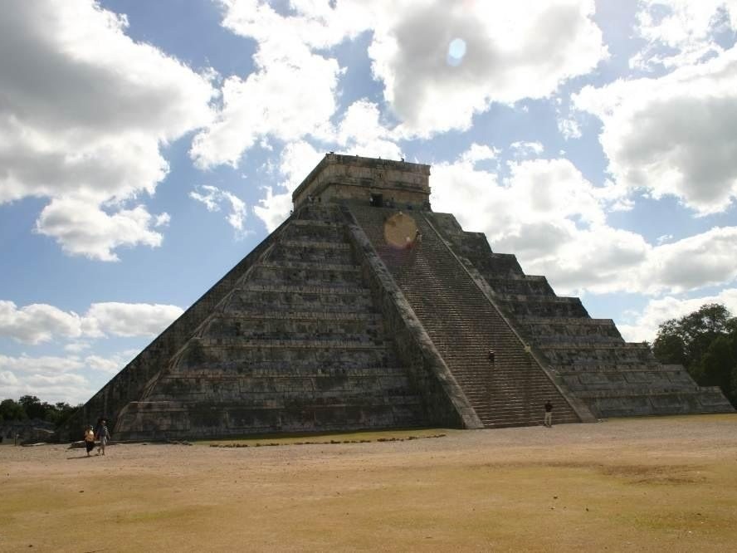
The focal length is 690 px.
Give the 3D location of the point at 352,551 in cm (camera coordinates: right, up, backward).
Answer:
(-14, -247, -617)

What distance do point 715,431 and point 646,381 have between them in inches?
423

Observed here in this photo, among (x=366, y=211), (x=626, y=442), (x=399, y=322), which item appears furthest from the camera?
(x=366, y=211)

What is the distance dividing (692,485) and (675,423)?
14.3 meters

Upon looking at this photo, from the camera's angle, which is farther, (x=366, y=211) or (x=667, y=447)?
(x=366, y=211)

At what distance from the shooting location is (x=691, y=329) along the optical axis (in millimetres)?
56582

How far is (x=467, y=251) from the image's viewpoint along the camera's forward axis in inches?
1357

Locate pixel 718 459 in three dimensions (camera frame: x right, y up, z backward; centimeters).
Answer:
(568, -297, -1100)

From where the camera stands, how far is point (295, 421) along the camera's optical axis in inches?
859

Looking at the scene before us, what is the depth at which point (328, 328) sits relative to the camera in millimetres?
25656

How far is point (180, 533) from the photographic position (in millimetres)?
7173

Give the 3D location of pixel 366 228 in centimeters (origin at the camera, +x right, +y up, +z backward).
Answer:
(-10, 232, -3336)

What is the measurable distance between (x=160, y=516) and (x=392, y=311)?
60.7 feet

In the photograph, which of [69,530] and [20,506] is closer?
[69,530]

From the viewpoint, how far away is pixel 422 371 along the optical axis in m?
23.8

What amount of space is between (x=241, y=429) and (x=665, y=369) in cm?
1841

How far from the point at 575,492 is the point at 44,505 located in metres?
6.99

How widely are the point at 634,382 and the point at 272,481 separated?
2106 centimetres

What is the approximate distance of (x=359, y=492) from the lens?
30.6 ft

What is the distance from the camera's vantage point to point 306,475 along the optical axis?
450 inches

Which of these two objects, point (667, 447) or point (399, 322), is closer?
point (667, 447)

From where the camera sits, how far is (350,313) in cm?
2664

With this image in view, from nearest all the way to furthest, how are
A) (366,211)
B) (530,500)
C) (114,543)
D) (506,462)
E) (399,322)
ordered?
(114,543) < (530,500) < (506,462) < (399,322) < (366,211)
